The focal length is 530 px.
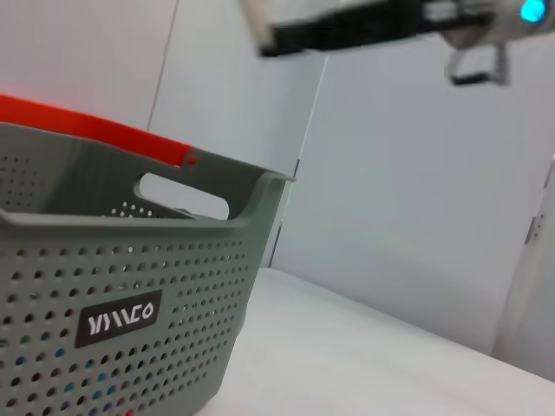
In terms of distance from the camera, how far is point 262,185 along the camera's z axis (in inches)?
14.49

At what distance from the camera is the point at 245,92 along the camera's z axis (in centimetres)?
75.6

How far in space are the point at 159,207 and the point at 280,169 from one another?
424 mm

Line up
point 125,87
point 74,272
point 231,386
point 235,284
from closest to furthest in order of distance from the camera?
point 74,272 → point 235,284 → point 231,386 → point 125,87

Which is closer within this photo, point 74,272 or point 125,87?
point 74,272

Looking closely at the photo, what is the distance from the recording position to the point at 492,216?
826 millimetres

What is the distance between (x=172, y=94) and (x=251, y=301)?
11.97 inches

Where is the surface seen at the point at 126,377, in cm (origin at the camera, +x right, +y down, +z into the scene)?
(-8.3, 9.5, 30.4)

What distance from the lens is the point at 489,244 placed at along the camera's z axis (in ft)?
2.718

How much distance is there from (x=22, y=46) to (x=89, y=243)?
300 millimetres

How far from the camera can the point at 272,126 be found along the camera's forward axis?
84.3 cm

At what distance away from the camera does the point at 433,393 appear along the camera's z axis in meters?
0.594

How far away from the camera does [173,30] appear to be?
1.991ft

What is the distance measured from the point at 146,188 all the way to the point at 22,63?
23.2 centimetres

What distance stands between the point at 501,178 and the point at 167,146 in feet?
1.806

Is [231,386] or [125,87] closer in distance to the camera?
[231,386]

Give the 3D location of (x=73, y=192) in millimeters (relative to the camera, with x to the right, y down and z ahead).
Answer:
(-196, -19, 524)

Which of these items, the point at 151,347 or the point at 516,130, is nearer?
the point at 151,347

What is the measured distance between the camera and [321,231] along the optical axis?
94.3cm

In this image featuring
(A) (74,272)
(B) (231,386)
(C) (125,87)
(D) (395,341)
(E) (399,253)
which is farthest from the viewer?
(E) (399,253)

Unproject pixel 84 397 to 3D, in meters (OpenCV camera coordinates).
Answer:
(-0.098, 0.097, 0.279)

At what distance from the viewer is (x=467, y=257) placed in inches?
33.14

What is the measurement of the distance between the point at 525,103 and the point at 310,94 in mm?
337
